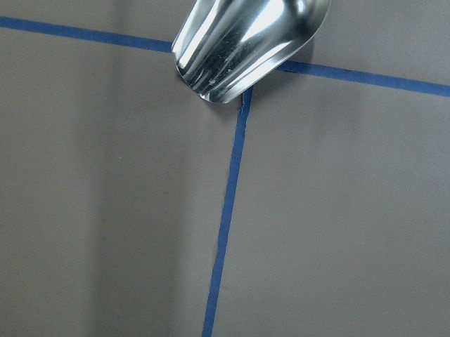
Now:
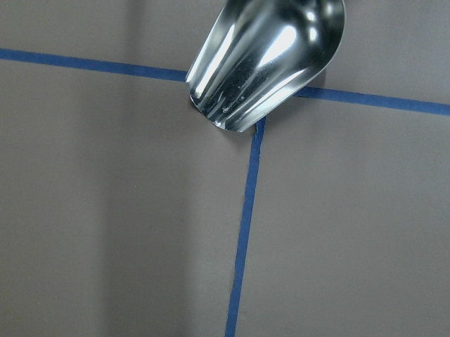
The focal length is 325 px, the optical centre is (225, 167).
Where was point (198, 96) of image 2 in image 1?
[183, 67]
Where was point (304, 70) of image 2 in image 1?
[290, 42]
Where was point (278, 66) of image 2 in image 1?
[265, 38]
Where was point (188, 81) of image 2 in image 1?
[174, 52]
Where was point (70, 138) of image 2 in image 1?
[57, 107]
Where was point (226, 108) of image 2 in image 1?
[213, 81]
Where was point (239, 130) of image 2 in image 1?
[224, 102]
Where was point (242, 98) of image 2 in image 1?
[229, 71]
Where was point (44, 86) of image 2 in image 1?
[32, 53]
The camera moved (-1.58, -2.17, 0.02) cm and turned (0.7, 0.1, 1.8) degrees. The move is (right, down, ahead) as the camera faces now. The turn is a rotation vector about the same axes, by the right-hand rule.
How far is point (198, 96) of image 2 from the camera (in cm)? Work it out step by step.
Match in image 1: (183, 67)
Lens distortion: small
With the camera's turn undone = (183, 67) rotated by (-0.7, -0.1, -1.8) degrees = (180, 73)
Parallax in y = 73 - 96 = -23 px
Pixels from centre = 73 - 167 = -94 px
Depth = (focal length · move down - pixels from centre · move ahead) / parallax = (325 · (-2.17) - (-94) · 0.02) / (-23) = (-705.25 - (-1.88)) / (-23) = -703.37 / (-23) = 30.6 cm
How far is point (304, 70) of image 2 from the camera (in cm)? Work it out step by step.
Match in image 1: (290, 42)
Lens distortion: small
With the camera's turn undone = (290, 42) rotated by (-0.7, -0.1, -1.8) degrees = (285, 45)
Parallax in y = 45 - 70 = -25 px
Pixels from centre = 45 - 167 = -122 px
Depth = (focal length · move down - pixels from centre · move ahead) / parallax = (325 · (-2.17) - (-122) · 0.02) / (-25) = (-705.25 - (-2.44)) / (-25) = -702.81 / (-25) = 28.1 cm
